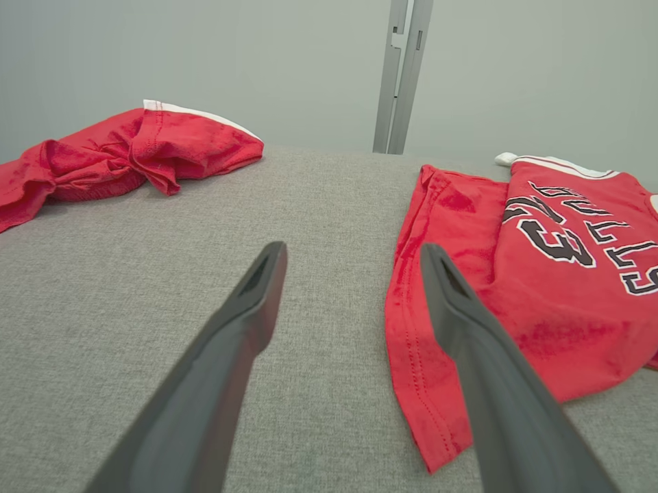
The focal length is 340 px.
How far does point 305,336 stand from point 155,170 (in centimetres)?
21.1

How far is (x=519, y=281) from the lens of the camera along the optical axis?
208mm

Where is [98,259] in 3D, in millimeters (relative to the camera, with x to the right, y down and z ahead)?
(-173, 10, 254)

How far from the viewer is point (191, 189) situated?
337 millimetres

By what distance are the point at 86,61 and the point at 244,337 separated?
883mm

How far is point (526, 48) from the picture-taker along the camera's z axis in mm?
649

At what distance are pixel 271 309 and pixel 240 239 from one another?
0.199 meters

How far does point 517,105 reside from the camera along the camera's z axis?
71.7 centimetres

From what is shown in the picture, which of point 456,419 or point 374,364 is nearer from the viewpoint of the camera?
point 456,419

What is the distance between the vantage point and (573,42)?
637 millimetres

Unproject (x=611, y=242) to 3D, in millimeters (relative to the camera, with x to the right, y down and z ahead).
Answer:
(257, -3, 287)

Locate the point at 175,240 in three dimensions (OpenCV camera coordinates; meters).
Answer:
(-0.124, -0.005, 0.274)

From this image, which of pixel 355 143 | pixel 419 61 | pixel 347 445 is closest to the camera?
pixel 347 445

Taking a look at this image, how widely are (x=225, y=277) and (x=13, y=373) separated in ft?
0.415

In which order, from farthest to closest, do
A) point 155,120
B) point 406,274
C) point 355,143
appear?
point 355,143
point 155,120
point 406,274

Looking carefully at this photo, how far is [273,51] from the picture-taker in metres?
0.670

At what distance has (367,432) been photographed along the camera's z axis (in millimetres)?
172

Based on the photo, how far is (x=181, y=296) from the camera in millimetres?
231

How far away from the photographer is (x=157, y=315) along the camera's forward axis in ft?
0.714

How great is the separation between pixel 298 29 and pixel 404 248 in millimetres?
596

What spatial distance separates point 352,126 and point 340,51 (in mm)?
157

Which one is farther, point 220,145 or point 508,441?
point 220,145
